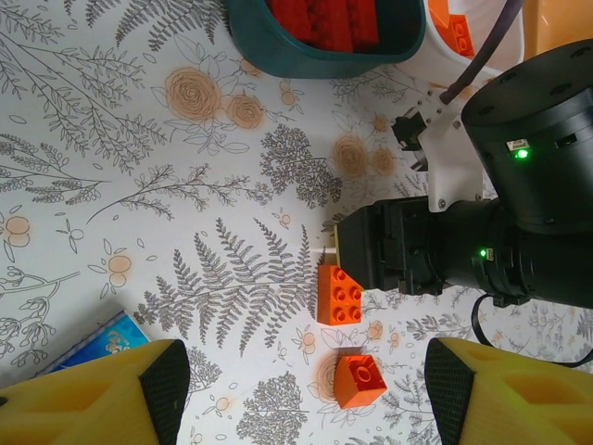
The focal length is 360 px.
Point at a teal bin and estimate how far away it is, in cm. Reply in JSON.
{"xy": [262, 41], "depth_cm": 24.8}
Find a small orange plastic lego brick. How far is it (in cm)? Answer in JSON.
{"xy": [359, 384], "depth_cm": 28.6}
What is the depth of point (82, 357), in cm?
19.3
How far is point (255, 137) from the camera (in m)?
0.284
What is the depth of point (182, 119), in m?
0.256
